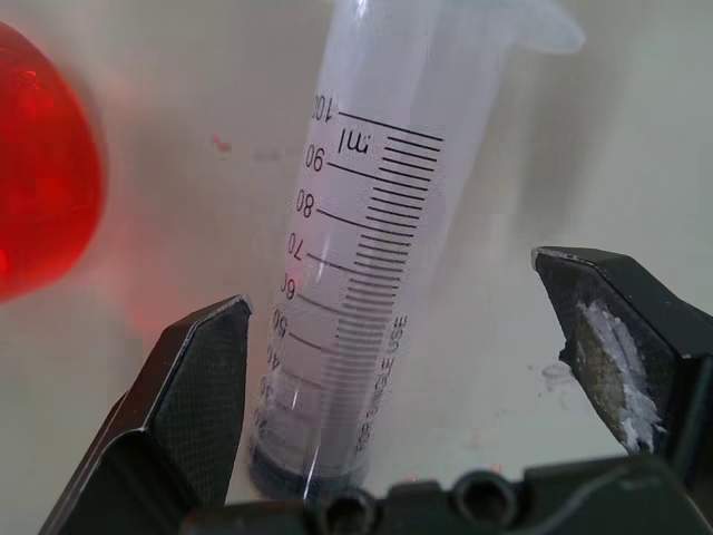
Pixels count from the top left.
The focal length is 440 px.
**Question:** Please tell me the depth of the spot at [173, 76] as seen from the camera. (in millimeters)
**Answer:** 106mm

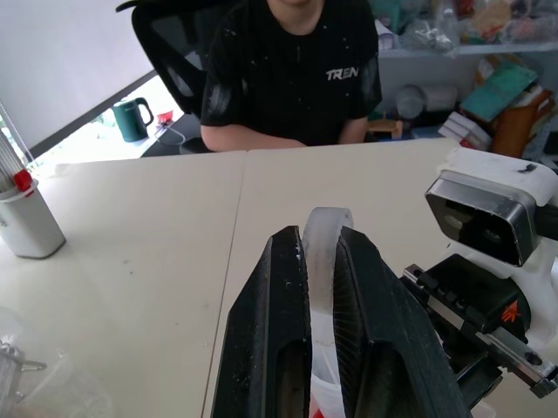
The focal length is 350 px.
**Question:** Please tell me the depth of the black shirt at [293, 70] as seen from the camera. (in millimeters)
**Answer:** 800mm

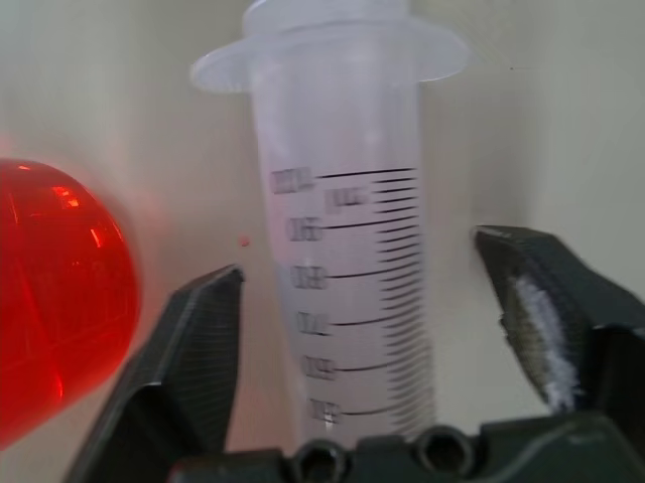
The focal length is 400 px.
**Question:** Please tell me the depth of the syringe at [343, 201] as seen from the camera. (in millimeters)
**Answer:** 75mm

